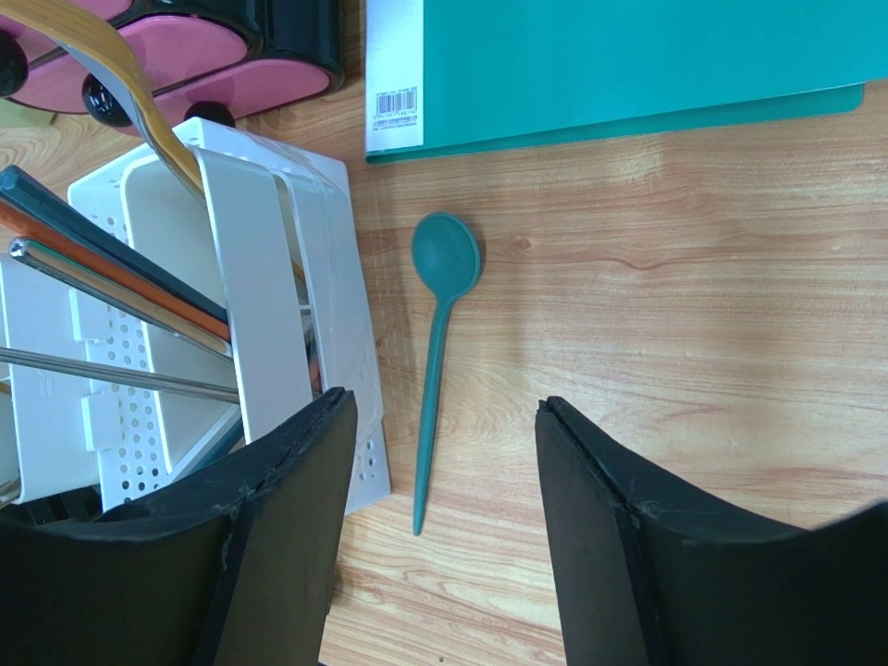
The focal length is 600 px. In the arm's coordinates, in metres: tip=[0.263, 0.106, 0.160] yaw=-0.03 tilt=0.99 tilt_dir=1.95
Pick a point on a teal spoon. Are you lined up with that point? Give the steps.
Teal spoon: pixel (447, 257)
Spot straight below the gripper: (612, 364)
Gap right in the picture ≈ -0.082 m
Gap up in the picture ≈ 0.054 m
Picture right, in the arm's axes = (cos(yaw), sin(yaw)) = (cos(-0.03), sin(-0.03)) = (1.000, -0.030)
Picture up, in the arm's axes = (-sin(yaw), cos(yaw)) = (0.030, 1.000)
Move = gap right · picture right + gap up · picture up = -0.082 · (1.000, -0.030) + 0.054 · (0.030, 1.000) = (-0.080, 0.056) m
New position = tip + move = (0.263, 0.106) + (-0.080, 0.056) = (0.183, 0.162) m
Length of the move = √((-0.080)² + 0.056²) = 0.098 m
Lined up (within 0.02 m)? 0.098 ≥ 0.02, so no
